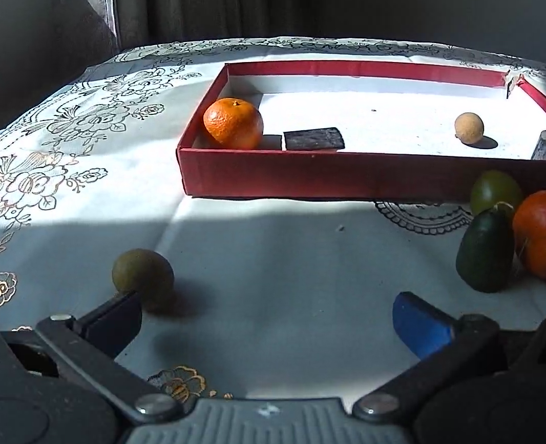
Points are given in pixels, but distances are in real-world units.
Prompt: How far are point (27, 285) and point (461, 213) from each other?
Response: 257 mm

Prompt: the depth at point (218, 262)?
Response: 193 mm

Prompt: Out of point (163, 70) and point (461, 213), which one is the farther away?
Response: point (163, 70)

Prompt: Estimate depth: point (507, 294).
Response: 163 mm

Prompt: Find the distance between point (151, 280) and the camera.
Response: 159 mm

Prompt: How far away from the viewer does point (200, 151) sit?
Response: 212 mm

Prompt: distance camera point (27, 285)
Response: 176 mm

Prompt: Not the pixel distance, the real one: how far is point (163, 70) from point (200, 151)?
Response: 324 mm

